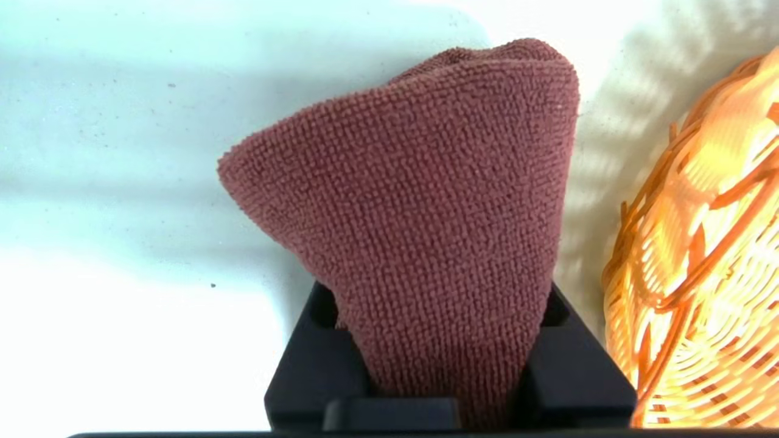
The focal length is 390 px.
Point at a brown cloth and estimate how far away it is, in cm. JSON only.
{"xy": [401, 183], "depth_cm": 6.8}
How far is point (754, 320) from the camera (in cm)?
14.2
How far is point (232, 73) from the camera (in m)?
0.112
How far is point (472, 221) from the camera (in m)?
0.070
